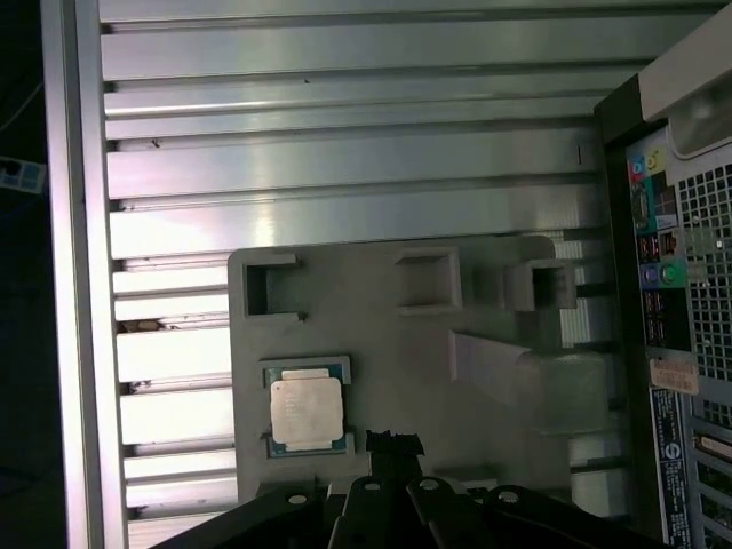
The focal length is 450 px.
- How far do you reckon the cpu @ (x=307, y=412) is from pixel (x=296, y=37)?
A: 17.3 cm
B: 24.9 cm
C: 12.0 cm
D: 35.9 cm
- B
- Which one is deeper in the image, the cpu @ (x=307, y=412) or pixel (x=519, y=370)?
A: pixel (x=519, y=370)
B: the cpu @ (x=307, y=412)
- B
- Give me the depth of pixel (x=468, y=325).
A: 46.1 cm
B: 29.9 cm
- B
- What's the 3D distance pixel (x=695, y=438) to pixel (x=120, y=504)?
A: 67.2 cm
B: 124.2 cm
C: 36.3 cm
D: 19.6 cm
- C
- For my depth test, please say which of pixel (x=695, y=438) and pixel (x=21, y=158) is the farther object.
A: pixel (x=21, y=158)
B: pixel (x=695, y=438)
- A
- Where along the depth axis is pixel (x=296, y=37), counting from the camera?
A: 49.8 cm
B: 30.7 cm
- B
